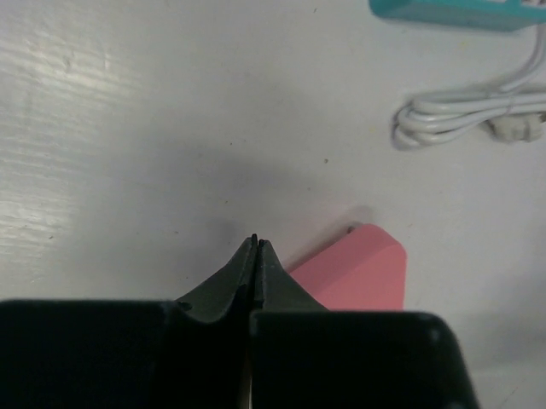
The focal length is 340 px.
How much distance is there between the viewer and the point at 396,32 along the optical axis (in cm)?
23.4

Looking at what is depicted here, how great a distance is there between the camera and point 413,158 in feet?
0.874

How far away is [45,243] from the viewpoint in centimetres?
17.5

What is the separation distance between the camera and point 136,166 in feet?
0.606

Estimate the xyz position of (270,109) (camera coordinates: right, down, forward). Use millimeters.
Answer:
(-1, -61, 209)

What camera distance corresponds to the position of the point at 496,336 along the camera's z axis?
0.379 metres

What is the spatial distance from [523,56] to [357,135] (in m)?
0.189

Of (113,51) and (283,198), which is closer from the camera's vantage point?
(113,51)

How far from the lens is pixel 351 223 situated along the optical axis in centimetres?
25.6

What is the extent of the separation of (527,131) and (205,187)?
27.1 centimetres

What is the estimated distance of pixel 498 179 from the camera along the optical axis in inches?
12.49

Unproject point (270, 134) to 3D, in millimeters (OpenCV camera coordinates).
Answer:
(-1, -46, 213)

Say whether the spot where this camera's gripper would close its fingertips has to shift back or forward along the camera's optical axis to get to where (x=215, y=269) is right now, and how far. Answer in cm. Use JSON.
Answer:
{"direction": "forward", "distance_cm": 6.9}

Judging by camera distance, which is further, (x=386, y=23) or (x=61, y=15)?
(x=386, y=23)

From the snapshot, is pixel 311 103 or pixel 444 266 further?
pixel 444 266

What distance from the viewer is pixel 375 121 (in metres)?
0.243

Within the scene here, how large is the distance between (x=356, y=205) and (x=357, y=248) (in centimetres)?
4.6

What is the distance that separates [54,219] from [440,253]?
30.3cm

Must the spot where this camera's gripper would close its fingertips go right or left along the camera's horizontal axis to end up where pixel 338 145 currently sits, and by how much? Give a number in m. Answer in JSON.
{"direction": "right", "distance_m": 0.053}

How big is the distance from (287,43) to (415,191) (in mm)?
158

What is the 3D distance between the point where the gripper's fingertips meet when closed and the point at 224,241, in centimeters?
7.1

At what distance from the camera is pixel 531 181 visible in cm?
34.0

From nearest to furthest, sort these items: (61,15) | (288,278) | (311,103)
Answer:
(288,278) → (61,15) → (311,103)

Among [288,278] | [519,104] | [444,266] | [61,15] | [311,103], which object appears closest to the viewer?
[288,278]

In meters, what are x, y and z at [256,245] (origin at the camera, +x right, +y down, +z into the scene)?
(-0.006, 0.016, 0.134)

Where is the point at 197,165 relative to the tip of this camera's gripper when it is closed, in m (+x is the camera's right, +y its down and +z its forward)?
(-0.038, -0.042, 0.049)

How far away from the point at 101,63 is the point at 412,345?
0.189 m
